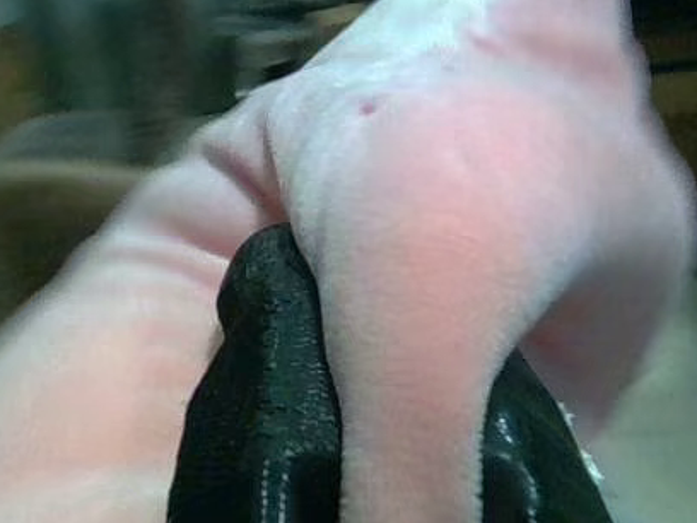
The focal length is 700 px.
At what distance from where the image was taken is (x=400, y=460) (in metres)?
0.06

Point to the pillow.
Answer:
(462, 175)

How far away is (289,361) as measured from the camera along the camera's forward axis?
0.208 feet

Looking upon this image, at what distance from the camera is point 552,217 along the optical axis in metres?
0.07

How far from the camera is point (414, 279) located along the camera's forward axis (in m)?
0.06

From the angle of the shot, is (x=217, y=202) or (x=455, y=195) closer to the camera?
(x=455, y=195)

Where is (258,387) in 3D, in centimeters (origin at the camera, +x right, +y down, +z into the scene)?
(-0.8, 1.1, 6.2)

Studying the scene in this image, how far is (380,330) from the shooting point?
62 millimetres

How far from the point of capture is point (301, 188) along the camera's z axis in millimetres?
72

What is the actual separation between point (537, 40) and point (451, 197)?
0.243 feet

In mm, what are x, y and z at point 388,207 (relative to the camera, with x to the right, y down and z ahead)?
(4, -5, 65)

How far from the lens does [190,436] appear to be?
0.208 ft

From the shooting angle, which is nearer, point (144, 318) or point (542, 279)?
point (542, 279)

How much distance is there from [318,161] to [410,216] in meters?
0.01

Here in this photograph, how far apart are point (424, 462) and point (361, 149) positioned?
1.17 inches

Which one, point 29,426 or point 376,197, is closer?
point 376,197

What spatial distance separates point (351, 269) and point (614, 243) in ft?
0.12

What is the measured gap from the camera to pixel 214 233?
121mm
